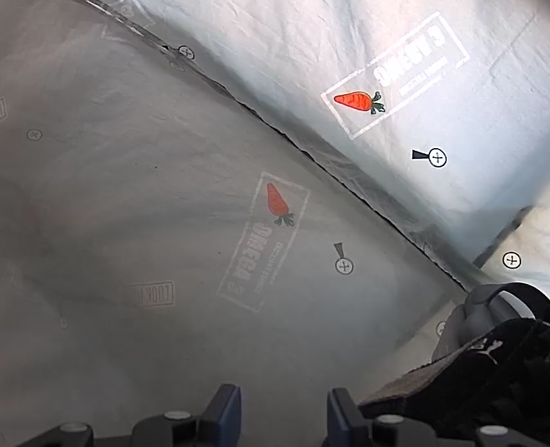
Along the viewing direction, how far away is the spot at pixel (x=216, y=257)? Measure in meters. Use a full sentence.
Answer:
Looking through the camera, the spot at pixel (x=216, y=257) is about 0.380 m away.
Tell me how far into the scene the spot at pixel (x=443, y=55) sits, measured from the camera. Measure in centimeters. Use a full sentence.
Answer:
The spot at pixel (x=443, y=55) appears at a camera distance of 61.2 cm.
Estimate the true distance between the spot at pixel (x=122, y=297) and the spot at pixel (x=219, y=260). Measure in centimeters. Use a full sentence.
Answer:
Measured in 3D, the distance from the spot at pixel (x=122, y=297) to the spot at pixel (x=219, y=260) is 9.2 cm.
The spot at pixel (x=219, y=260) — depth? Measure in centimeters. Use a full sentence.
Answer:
The spot at pixel (x=219, y=260) lies at roughly 37.9 cm from the camera.
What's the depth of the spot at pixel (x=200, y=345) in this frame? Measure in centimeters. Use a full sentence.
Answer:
The spot at pixel (x=200, y=345) appears at a camera distance of 31.8 cm.
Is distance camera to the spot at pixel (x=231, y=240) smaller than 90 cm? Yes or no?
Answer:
Yes.
